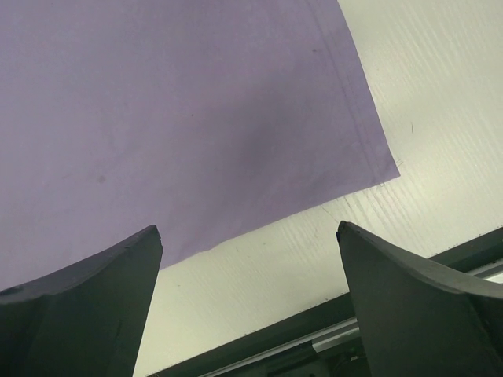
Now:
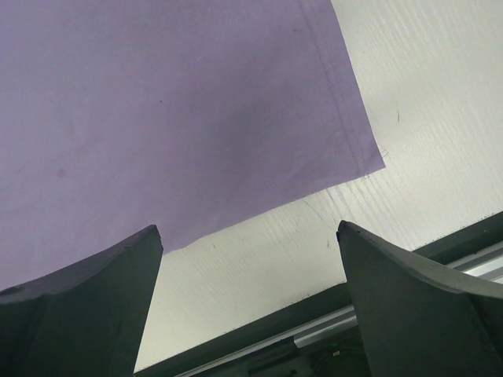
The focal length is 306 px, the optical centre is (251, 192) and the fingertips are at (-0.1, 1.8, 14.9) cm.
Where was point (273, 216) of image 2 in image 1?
[293, 222]
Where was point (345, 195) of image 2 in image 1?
[362, 202]
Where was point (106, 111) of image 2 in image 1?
[143, 124]
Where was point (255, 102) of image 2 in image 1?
[277, 115]
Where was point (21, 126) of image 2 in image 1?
[69, 136]
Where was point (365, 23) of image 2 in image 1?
[379, 44]
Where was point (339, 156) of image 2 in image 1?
[356, 165]
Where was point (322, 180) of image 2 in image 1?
[339, 187]
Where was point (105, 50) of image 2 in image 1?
[145, 70]
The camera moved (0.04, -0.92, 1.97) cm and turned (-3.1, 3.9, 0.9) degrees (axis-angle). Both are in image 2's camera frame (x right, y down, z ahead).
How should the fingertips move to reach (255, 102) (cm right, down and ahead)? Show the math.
Same point in image 1: (277, 115)
Lens distortion: small
Corrected for the turn = (277, 115) rotated by (3.1, -3.9, -0.9) degrees = (255, 97)
Parallax in y = 97 - 102 = -5 px, too small to triangulate
Estimated depth ≈ 23.8 cm
Right of the camera = (x - centre x) * depth / focal length = (255 - 251) * 23.8 / 306 = 0.3 cm
Down from the camera = (y - centre y) * depth / focal length = (102 - 192) * 23.8 / 306 = -7.0 cm
From the fingertips = (right, down, depth) - fingertips = (0.3, -7.0, 23.8) - (-0.1, 1.8, 14.9) = (0.4, -8.8, 8.9) cm
Is that point where the fingertips would close? no
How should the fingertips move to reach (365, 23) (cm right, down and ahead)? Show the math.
Same point in image 1: (379, 44)
Lens distortion: small
Corrected for the turn = (379, 44) rotated by (3.1, -3.9, -0.9) degrees = (356, 25)
Parallax in x = 356 - 365 = -9 px, too small to triangulate
Estimated depth ≈ 21.4 cm
Right of the camera ≈ 8.0 cm
Down from the camera ≈ -12.0 cm
From the fingertips = (right, down, depth) - fingertips = (8.0, -12.0, 21.4) - (-0.1, 1.8, 14.9) = (8.1, -13.8, 6.5) cm
Is that point where the fingertips would close? no
